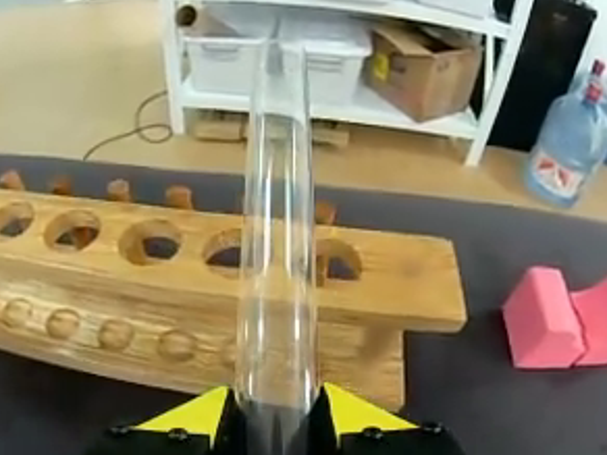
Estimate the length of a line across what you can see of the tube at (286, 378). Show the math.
Real span ≈ 2.0 cm
Edges: (238, 378), (319, 378)
Span in pixels = 319 − 238 = 81 px
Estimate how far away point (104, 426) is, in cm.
17.4
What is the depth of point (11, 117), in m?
1.734
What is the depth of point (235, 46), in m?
1.353
